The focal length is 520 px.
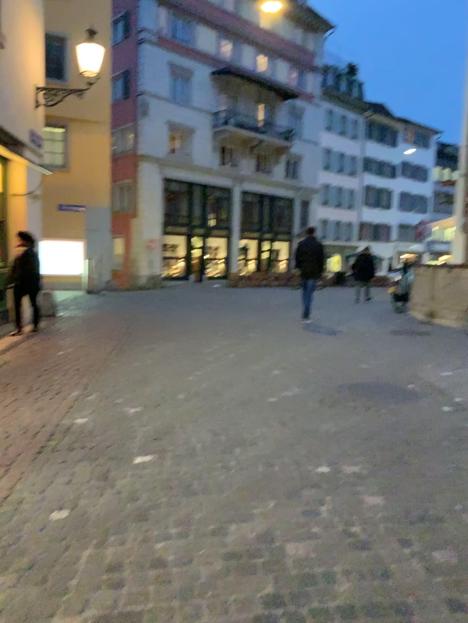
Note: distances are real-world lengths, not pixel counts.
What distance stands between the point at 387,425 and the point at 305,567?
83.4 inches

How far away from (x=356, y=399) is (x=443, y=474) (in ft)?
5.27

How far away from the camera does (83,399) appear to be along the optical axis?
4.59 m

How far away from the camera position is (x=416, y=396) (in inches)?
195

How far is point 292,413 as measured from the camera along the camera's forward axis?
4234mm

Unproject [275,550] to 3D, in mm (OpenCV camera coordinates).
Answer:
(186, 1079, 2266)

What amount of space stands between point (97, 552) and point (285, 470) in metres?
1.25

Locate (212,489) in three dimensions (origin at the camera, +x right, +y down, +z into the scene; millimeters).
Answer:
(-117, 1029, 2875)

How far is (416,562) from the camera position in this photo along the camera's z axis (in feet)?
7.21

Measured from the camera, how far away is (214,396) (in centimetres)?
469

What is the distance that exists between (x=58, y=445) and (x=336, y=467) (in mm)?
1880

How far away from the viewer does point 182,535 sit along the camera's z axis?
240cm

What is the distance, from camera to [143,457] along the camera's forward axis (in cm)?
333

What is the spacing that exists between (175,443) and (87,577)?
58.5 inches

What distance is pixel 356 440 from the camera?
3.68 meters

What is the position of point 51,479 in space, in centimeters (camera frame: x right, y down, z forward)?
(-107, 103, 304)

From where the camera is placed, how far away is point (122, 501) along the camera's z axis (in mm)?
2748
